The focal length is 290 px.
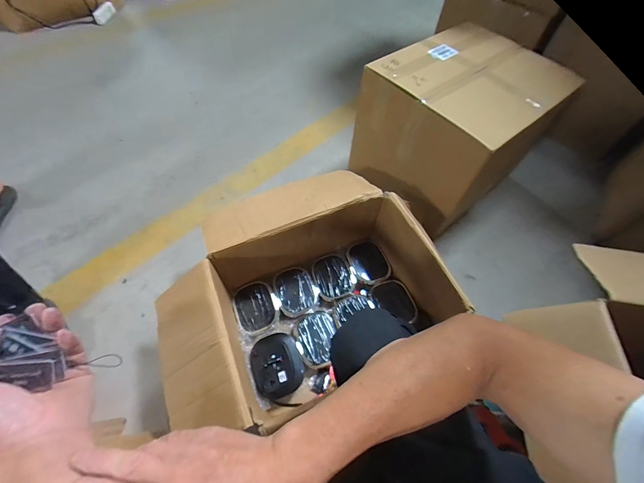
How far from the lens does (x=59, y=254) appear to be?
2.723 feet

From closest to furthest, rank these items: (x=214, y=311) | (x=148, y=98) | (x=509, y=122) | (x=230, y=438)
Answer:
(x=230, y=438)
(x=214, y=311)
(x=509, y=122)
(x=148, y=98)

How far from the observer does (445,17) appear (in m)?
1.127

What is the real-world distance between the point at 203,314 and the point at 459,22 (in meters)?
1.320

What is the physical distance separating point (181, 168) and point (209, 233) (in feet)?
1.825

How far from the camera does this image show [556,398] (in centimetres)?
24.0

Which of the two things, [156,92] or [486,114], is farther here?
[156,92]

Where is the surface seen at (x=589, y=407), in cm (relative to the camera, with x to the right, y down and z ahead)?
(20.4, 12.7, 22.1)

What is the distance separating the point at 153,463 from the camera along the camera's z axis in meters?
0.237

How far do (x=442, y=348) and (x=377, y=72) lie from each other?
69.7 cm

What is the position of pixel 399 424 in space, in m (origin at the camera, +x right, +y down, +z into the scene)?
(0.073, 0.173, 0.274)

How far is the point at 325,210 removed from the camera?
27.38 inches

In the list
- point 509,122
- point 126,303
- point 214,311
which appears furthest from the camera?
point 126,303

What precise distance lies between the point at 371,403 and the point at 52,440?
0.273 m

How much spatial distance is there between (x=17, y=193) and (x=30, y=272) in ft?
1.166

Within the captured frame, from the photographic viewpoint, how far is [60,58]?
3.930ft

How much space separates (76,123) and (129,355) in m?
0.977

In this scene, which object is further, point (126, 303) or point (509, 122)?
point (126, 303)

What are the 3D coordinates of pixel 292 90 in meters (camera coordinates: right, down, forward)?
(-0.144, -0.747, 1.431)

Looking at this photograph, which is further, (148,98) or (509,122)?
(148,98)

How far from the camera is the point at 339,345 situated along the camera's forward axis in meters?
0.366

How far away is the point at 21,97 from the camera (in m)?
1.066

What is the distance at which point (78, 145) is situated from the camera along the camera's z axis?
3.654ft
